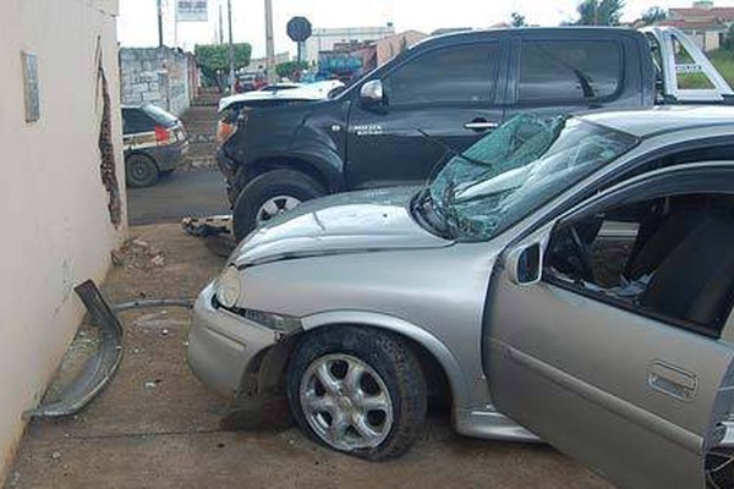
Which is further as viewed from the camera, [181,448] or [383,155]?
[383,155]

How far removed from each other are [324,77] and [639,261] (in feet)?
94.2

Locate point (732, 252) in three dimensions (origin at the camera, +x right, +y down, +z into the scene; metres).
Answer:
(1.27, 0.03, 3.17)

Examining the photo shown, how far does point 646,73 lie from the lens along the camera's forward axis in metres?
7.70

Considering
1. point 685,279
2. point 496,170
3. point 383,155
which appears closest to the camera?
point 685,279

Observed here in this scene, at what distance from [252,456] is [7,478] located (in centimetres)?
110

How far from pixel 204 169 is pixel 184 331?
492 inches

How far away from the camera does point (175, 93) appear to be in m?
29.7

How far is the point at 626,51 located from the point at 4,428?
5808 mm

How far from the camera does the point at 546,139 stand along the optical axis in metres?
4.60

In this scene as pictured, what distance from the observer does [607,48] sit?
306 inches

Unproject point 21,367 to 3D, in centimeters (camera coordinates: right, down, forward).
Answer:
(-170, 61, 451)

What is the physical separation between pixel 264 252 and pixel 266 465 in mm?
1007

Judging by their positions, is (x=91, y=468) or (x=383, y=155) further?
(x=383, y=155)

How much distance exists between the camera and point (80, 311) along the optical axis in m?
6.43

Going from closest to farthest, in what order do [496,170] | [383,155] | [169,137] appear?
[496,170] < [383,155] < [169,137]

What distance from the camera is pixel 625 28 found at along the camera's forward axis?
8.02m

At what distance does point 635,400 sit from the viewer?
306cm

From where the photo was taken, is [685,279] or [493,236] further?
[493,236]

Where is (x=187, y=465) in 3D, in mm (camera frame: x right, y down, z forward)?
(-832, 1025, 4246)

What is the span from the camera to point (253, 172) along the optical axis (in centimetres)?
829

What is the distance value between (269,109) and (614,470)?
18.5ft

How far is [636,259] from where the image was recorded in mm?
4121
